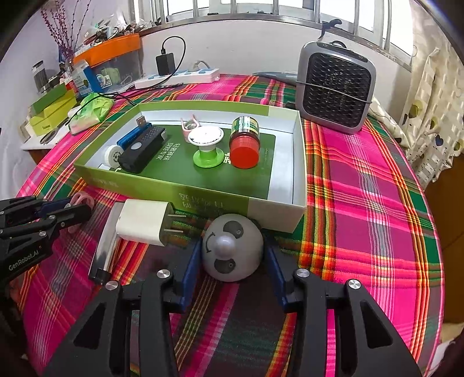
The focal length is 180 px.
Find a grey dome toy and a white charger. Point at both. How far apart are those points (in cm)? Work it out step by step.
Grey dome toy: at (232, 250), depth ≈ 10.0 cm
White charger: at (143, 221), depth ≈ 11.7 cm
Difference in the image plane ≈ 6.5 cm
Depth difference = 11.7 - 10.0 = 1.7 cm
Straight-line distance = √(difference in the image plane² + depth difference²) = √(6.5² + 1.7²) = 6.7 cm
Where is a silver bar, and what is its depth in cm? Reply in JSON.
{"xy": [104, 246], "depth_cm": 11.3}
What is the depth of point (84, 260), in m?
0.112
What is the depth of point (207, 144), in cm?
15.0
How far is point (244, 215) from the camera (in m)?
0.124
